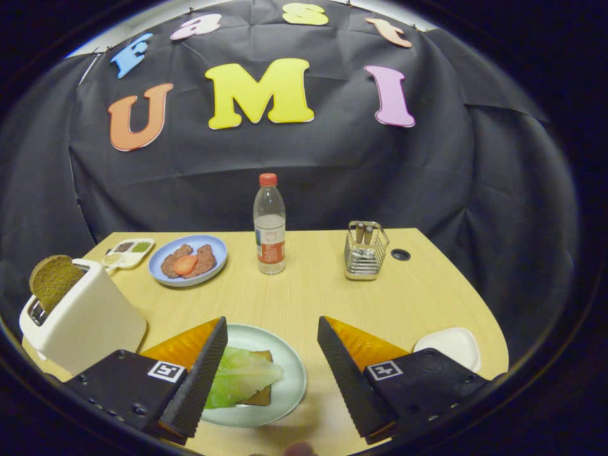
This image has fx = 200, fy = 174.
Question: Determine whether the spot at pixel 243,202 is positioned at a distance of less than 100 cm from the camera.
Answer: yes

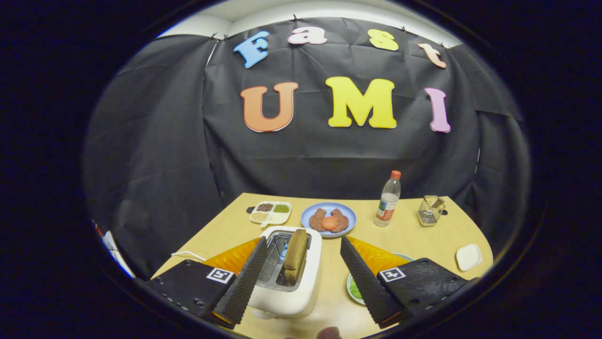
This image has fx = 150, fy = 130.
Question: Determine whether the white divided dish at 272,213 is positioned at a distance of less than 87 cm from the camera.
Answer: yes

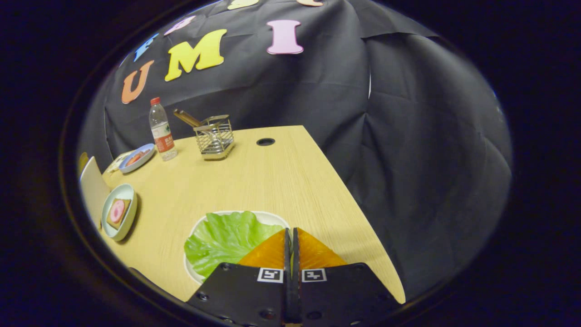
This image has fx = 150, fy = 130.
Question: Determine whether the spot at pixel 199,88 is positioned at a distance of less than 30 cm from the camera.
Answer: no

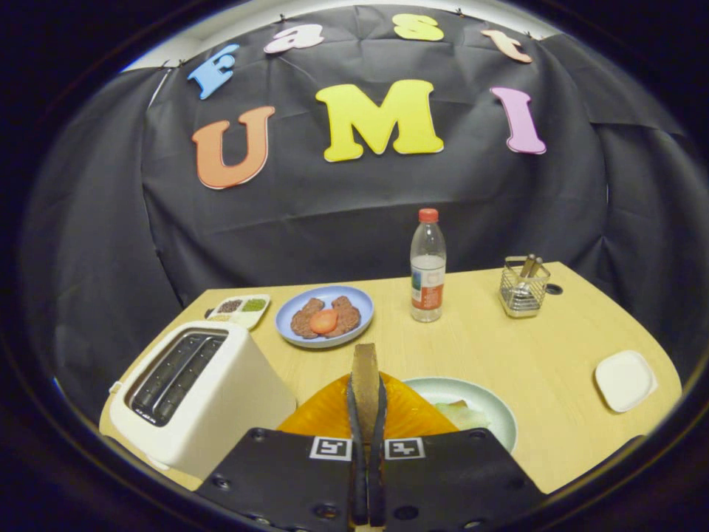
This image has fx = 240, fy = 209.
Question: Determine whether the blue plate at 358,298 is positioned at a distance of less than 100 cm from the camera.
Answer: yes

